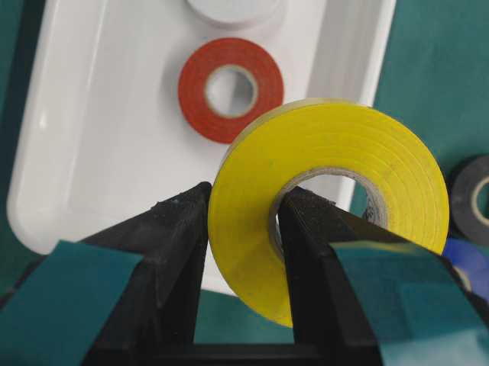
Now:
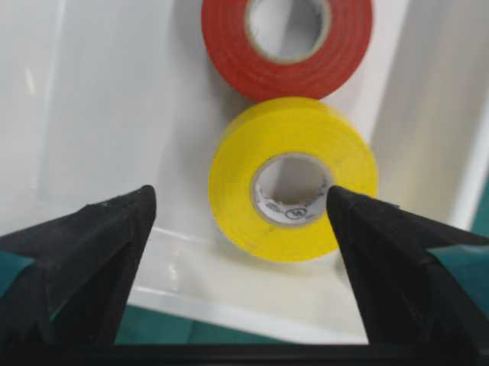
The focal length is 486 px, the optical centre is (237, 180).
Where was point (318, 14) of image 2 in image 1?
[251, 87]
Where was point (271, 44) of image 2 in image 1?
[222, 106]
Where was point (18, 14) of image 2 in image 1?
[61, 90]
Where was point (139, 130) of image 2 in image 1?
[138, 162]
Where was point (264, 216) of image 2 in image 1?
hidden
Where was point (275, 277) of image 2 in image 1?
hidden
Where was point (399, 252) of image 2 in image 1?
on the gripper
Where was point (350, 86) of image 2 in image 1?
hidden
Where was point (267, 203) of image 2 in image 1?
hidden
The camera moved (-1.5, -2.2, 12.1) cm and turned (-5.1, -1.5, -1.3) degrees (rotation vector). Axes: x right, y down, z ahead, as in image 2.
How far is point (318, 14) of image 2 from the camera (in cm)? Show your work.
In image 1: (251, 87)
Lens distortion: small
Without the rotation = (251, 87) rotated by (5.1, 1.5, 1.3) degrees = (267, 42)
Parallax in x = 267 − 318 = -51 px
Pixels from centre = 267 − 237 = 30 px
Depth = (focal length × move right − pixels from centre × move ahead) ÷ parallax = (486 × (-1.5) − 30 × 12.1) ÷ (-51) = (-729 − 363) ÷ (-51) = -1092 ÷ (-51) = 21.4 cm
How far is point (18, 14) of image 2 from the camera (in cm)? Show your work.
In image 1: (61, 90)
Lens distortion: small
Without the rotation = (61, 90) rotated by (5.1, 1.5, 1.3) degrees = (74, 42)
Parallax in x = 74 − 18 = 56 px
Pixels from centre = 74 − 237 = -163 px
Depth = (focal length × move right − pixels from centre × move ahead) ÷ parallax = (486 × (-1.5) − (-163) × 12.1) ÷ 56 = (-729 − (-1972.3)) ÷ 56 = 1243.3 ÷ 56 = 22.2 cm
